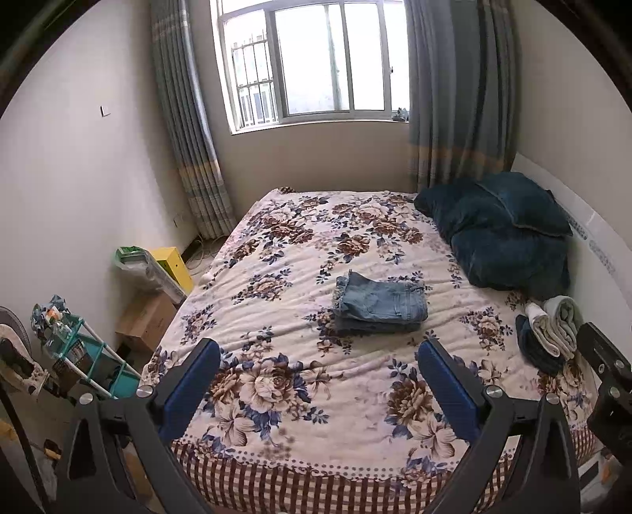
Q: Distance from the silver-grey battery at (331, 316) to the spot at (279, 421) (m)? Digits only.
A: not in frame
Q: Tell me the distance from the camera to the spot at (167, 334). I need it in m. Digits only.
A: 0.91
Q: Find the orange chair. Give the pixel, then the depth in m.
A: not visible
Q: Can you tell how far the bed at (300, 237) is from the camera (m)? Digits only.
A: 1.29
